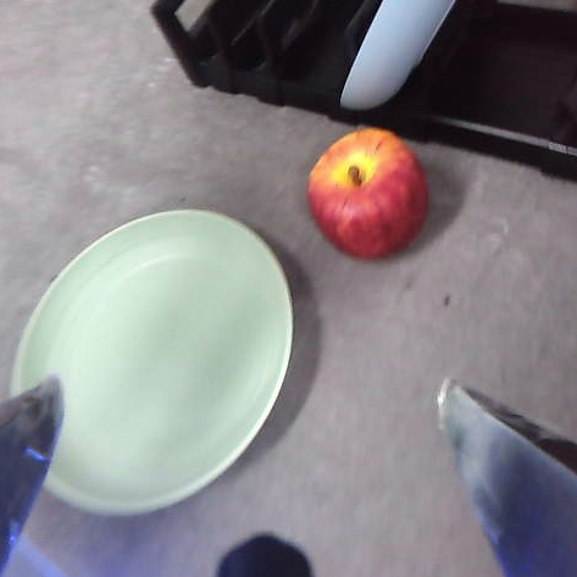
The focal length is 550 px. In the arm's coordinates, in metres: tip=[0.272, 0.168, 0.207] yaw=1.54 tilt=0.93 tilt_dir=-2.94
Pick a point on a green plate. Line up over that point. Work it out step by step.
Green plate: at (164, 327)
Where the gripper would land: (358, 514)
Offset right in the image ≈ -0.126 m
Offset up in the image ≈ 0.126 m
Image right, in the arm's axes = (cos(yaw), sin(yaw)) = (cos(1.54), sin(1.54)) = (0.031, 1.000)
Image up, in the arm's axes = (-sin(yaw), cos(yaw)) = (-1.000, 0.031)
Move = offset right × image right + offset up × image up = -0.126 × (0.031, 1.000) + 0.126 × (-1.000, 0.031) = (-0.130, -0.122) m
Goal = tip + move = (0.272, 0.168) + (-0.130, -0.122) = (0.142, 0.046) m
Distance to move = √((-0.130)² + (-0.122)²) = 0.178 m
Lined up before moving (within 0.02 m)? 0.178 ≥ 0.02, so no
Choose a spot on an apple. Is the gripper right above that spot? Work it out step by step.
Apple: at (366, 181)
Where the gripper would land: (358, 514)
Offset right in the image ≈ 0.027 m
Offset up in the image ≈ 0.165 m
Image right, in the arm's axes = (cos(yaw), sin(yaw)) = (cos(1.54), sin(1.54)) = (0.031, 1.000)
Image up, in the arm's axes = (-sin(yaw), cos(yaw)) = (-1.000, 0.031)
Move = offset right × image right + offset up × image up = 0.027 × (0.031, 1.000) + 0.165 × (-1.000, 0.031) = (-0.164, 0.032) m
Goal = tip + move = (0.272, 0.168) + (-0.164, 0.032) = (0.108, 0.200) m
Distance to move = √((-0.164)² + 0.032²) = 0.167 m
Lined up (within 0.02 m)? 0.167 ≥ 0.02, so no
